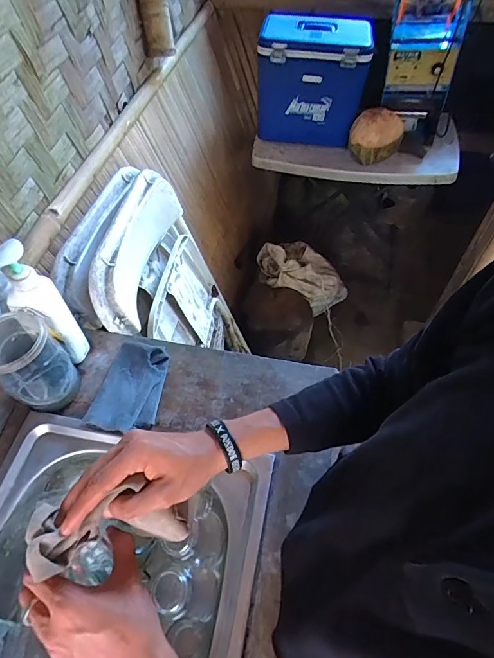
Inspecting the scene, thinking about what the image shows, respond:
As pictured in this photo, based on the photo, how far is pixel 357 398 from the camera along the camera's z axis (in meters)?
0.420

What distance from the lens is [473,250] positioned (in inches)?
47.86

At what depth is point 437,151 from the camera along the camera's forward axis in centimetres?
142.5

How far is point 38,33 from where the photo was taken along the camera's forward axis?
30.65 inches

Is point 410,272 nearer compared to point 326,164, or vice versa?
point 326,164

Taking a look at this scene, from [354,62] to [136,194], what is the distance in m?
0.909

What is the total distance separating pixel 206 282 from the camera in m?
1.183

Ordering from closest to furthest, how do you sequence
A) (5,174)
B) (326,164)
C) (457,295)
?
(457,295) < (5,174) < (326,164)

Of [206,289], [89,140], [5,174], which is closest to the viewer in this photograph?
[5,174]

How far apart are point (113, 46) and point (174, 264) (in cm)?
56.9

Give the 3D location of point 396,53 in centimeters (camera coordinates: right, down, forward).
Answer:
(49.0, -90.4, 132.1)

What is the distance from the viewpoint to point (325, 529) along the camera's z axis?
33.9cm

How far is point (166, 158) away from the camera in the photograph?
1223mm

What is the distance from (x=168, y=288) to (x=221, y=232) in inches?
26.80

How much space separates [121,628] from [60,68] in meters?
0.974

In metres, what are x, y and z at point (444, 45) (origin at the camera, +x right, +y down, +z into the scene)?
(0.640, -0.920, 1.308)

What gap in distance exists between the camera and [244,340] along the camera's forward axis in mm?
1464

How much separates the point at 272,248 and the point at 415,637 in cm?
146.4

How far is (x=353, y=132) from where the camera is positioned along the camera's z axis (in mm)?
1357

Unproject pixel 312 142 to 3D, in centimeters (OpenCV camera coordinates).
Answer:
(26.0, -73.8, 159.1)

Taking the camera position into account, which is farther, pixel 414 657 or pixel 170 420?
pixel 170 420

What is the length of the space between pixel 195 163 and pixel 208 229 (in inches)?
8.81

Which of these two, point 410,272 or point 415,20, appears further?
point 410,272
